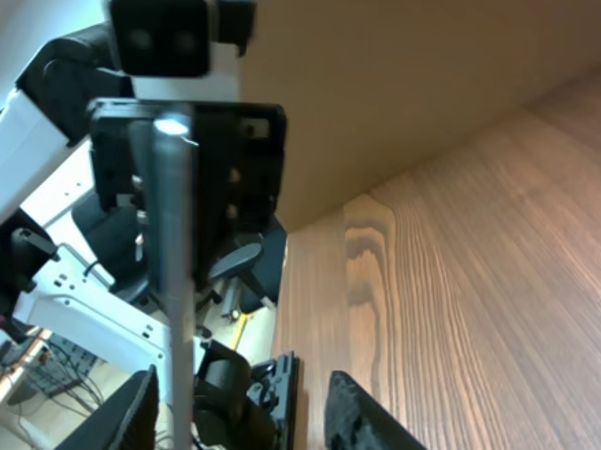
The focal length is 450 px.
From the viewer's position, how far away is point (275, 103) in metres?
0.85

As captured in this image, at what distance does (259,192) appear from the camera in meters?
0.24

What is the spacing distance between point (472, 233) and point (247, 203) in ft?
1.63

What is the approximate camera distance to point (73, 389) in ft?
8.90

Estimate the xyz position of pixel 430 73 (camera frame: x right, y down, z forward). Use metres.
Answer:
(0.227, -0.270, 0.824)

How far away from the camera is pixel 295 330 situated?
0.72m

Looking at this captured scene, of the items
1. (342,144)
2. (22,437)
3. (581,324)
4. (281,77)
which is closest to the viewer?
(581,324)

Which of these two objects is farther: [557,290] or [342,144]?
[342,144]

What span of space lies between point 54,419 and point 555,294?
300.8 centimetres

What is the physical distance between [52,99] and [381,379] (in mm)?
460

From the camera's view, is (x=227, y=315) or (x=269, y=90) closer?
(x=269, y=90)

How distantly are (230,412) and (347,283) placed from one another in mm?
327

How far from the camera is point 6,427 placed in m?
1.27

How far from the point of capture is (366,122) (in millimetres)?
869

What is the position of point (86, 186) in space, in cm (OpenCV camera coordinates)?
(-134.1, -24.2, 263.7)

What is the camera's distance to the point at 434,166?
865 millimetres

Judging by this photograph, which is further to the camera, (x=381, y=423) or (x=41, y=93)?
(x=41, y=93)

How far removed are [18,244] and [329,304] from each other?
1.518 ft

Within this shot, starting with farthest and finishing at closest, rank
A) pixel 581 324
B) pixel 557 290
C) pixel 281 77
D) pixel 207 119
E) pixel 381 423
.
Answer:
1. pixel 281 77
2. pixel 557 290
3. pixel 581 324
4. pixel 207 119
5. pixel 381 423

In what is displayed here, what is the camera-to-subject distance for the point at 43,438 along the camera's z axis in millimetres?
1349

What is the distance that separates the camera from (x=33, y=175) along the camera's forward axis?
323 millimetres

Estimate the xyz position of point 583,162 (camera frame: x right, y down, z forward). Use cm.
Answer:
(37.4, -8.4, 64.3)

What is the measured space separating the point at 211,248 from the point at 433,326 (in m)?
0.45
